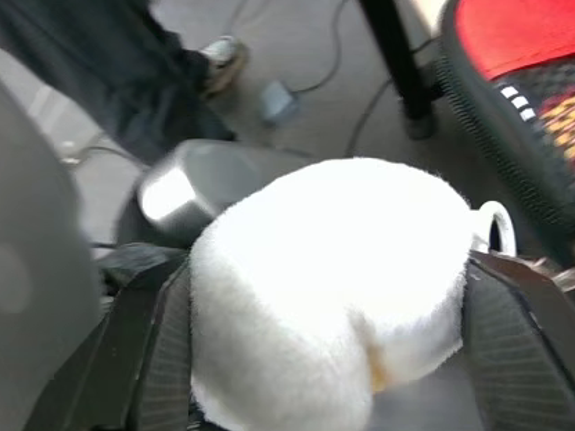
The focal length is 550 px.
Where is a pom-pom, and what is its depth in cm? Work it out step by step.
Location: (320, 295)
Opposite edges: (193, 309), (461, 306)
Apparent size = sqrt((461 - 193)**2 + (309 - 306)**2) = 268 px
Actual size ~ 4.6 cm
Depth = focal length * actual size / apparent size = 550 * 4.6 / 268 = 9.4 cm
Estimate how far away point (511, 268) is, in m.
0.09
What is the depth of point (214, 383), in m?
0.09
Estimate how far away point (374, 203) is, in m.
0.10
